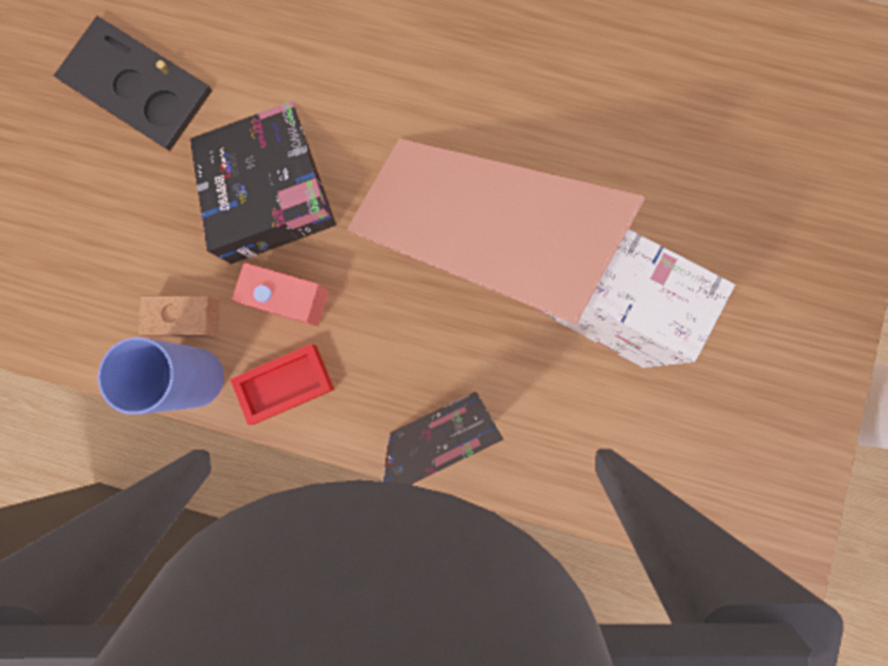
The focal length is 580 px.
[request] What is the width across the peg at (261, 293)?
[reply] 0.014 m
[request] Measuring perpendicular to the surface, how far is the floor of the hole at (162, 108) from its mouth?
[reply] 0.007 m
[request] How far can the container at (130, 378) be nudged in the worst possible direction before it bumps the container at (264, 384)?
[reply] 0.013 m
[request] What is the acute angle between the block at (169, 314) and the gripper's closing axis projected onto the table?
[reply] 1°
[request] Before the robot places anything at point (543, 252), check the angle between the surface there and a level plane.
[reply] 32°
